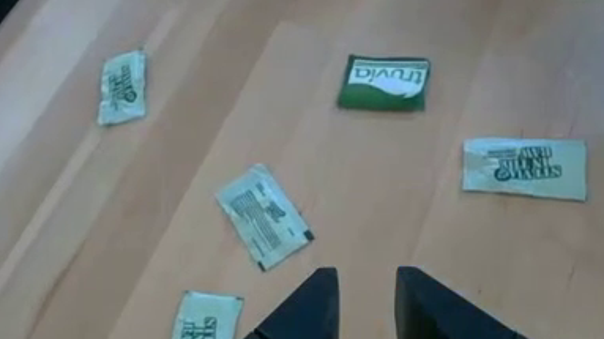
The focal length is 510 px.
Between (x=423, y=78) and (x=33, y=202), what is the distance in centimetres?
26.3

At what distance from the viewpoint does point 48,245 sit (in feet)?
1.03

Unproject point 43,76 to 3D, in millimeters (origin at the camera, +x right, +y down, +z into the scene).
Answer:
(-197, -70, 391)

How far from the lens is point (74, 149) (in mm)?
348

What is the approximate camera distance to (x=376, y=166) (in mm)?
296

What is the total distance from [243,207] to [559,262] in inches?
6.72

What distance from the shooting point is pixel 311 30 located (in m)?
0.36

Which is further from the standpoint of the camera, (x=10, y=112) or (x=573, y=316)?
(x=10, y=112)

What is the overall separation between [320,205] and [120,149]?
0.475 ft

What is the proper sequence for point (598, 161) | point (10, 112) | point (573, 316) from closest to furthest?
1. point (573, 316)
2. point (598, 161)
3. point (10, 112)

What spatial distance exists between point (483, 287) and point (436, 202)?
0.05 metres

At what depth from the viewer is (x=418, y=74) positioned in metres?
0.32

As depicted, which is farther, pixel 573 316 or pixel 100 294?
pixel 100 294

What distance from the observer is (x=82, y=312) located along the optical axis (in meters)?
0.29

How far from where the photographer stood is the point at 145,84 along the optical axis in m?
0.36

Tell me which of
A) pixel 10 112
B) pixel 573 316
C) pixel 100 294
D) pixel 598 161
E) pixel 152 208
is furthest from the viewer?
pixel 10 112

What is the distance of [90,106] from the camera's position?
1.200 feet

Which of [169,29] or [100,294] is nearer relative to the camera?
[100,294]

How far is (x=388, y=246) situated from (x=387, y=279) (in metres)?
0.02

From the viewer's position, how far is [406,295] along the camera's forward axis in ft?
0.29

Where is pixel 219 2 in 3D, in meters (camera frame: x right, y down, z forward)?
(-0.062, -0.125, 0.391)

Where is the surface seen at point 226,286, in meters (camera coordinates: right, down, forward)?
(-0.042, 0.064, 0.278)

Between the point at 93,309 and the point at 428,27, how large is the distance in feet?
0.89
